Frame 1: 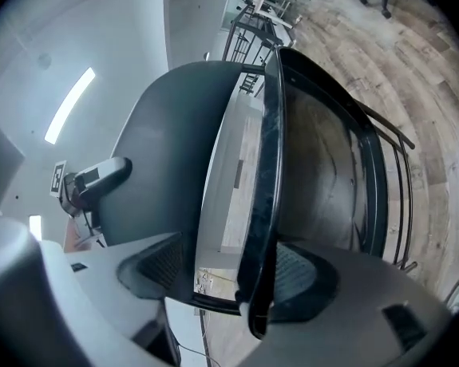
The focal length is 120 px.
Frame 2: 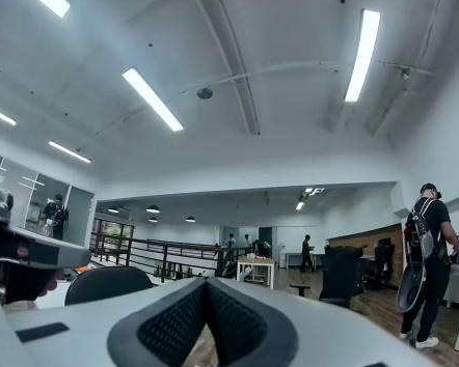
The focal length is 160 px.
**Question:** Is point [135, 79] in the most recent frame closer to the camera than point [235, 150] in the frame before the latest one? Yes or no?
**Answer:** No.

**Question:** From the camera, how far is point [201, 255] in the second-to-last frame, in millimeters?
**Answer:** 301 mm.

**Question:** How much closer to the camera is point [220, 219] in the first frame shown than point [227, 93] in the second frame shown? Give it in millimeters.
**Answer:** 2352 mm.

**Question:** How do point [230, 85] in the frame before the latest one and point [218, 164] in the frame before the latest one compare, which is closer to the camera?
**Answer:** Point [230, 85] in the frame before the latest one.

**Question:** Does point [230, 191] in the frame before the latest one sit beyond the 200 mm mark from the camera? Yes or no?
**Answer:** Yes.

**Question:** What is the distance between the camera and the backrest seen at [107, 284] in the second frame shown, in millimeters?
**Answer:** 435 mm.

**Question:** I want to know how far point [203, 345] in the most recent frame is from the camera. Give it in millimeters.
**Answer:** 1090 mm.

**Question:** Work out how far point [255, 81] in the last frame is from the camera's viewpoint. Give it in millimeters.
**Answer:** 2358 mm.

